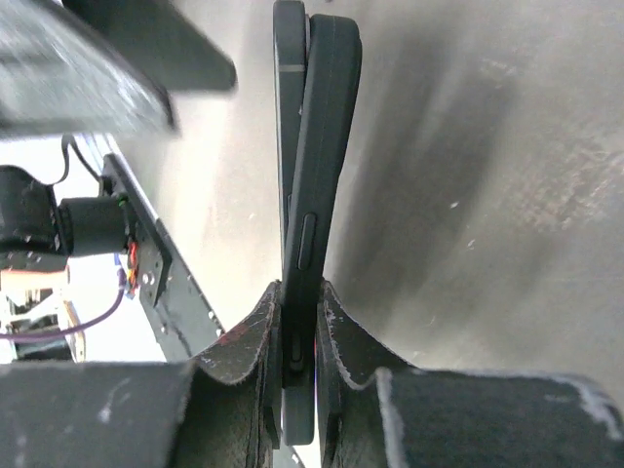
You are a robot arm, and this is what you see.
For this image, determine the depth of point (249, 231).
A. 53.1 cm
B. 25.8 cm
B. 25.8 cm

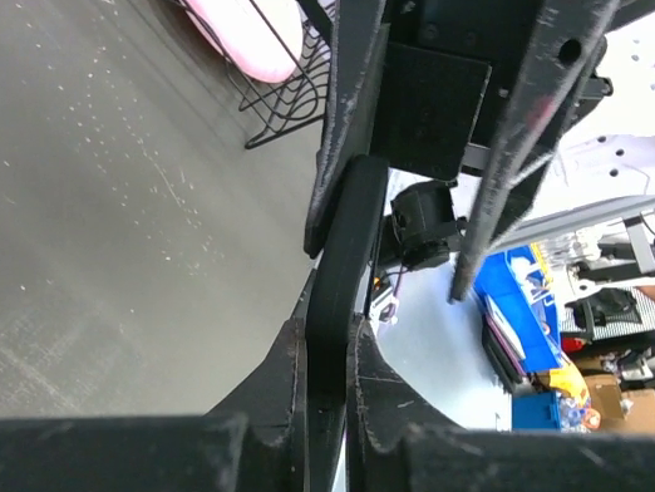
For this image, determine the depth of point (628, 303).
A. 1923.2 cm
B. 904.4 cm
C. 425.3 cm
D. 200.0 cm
C. 425.3 cm

